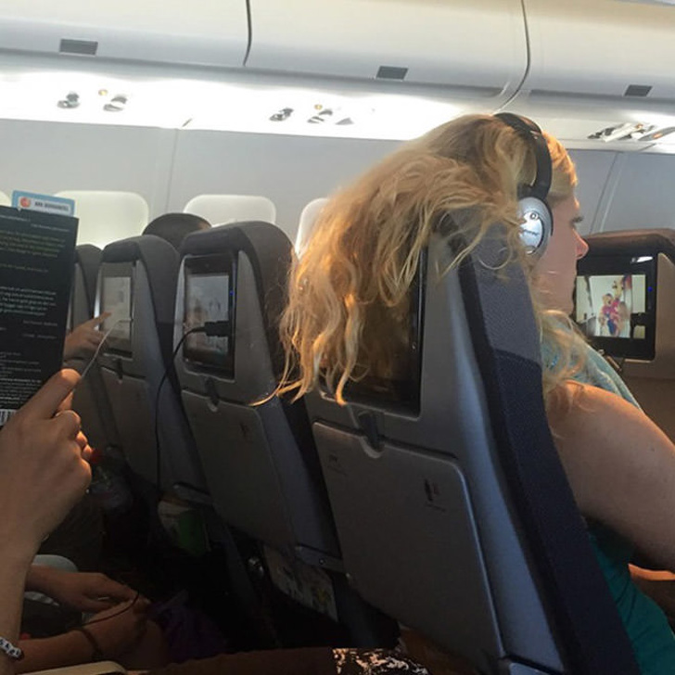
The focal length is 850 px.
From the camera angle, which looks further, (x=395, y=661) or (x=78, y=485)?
(x=395, y=661)

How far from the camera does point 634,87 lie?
13.7 ft

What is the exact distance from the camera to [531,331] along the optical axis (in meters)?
1.23

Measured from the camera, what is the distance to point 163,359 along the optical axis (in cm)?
270

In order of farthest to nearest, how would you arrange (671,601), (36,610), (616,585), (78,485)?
(36,610), (671,601), (616,585), (78,485)

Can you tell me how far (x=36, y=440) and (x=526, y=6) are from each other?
3.44m

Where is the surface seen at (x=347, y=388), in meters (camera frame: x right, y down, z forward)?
(0.02, 0.09, 1.56)

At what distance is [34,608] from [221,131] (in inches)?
137

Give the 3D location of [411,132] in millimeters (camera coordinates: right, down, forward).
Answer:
(412, -1148, 4730)

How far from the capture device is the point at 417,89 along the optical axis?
3.98m

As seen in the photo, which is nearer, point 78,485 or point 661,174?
point 78,485

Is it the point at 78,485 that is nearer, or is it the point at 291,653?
the point at 78,485

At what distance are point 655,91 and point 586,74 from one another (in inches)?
18.5

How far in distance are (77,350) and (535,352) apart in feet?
3.64

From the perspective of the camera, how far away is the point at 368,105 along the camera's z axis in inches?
163

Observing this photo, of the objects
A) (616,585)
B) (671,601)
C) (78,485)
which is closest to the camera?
(78,485)

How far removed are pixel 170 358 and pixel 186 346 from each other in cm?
30

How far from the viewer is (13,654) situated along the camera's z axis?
102 centimetres

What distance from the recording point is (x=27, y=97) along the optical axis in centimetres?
385

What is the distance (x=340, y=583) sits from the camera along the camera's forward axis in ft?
7.02

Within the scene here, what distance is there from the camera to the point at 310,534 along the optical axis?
81.8 inches

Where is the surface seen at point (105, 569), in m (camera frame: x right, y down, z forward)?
(-0.89, 0.89, 3.25)

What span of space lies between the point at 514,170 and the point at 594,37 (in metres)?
2.86
